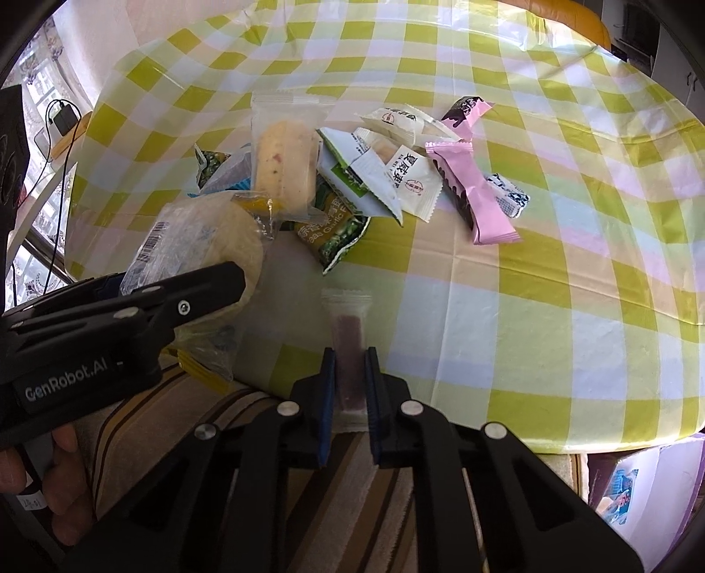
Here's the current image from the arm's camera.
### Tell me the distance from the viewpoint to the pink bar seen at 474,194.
The camera is 14.9 centimeters from the pink bar seen at 474,194.

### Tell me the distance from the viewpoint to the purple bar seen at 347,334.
The camera is 12.7 centimeters from the purple bar seen at 347,334.

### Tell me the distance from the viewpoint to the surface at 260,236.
The camera is 12.8 centimeters from the surface at 260,236.

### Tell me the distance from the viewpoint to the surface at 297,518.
The camera is 7.0 centimeters from the surface at 297,518.

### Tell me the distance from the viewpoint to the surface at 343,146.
The camera is 10.7 centimeters from the surface at 343,146.

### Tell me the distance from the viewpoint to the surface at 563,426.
The camera is 10.2 centimeters from the surface at 563,426.

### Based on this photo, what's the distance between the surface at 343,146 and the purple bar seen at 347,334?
Looks like 8.7 centimeters.

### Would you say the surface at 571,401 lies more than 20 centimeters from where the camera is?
No

